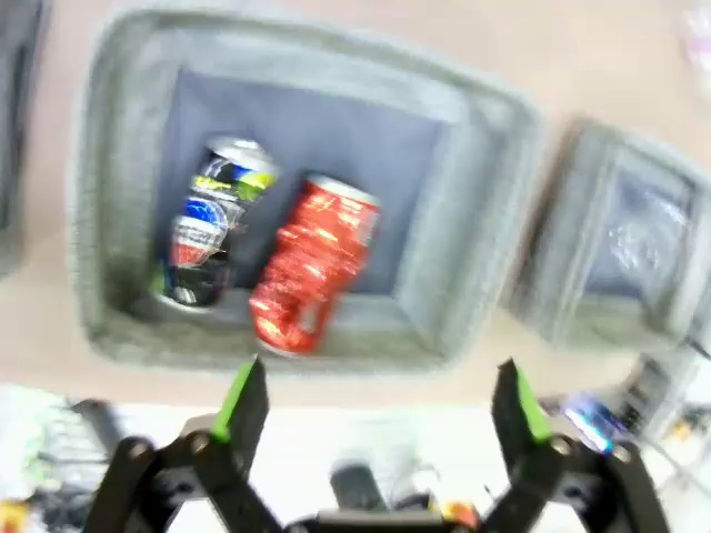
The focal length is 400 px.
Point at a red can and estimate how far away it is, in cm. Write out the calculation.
Pixel: (306, 268)
Edge pixels: (276, 247), (346, 288)
Apparent span = √((346 - 276)² + (288 - 247)²) = 81 px
True span ≈ 5.7 cm
Depth = focal length · true span / apparent span = 400 · 5.7 / 81 = 28.1 cm
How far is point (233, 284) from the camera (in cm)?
30.9
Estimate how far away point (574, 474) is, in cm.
8.1
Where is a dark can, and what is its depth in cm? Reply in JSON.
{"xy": [212, 233], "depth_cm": 24.5}
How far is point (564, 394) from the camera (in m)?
0.512
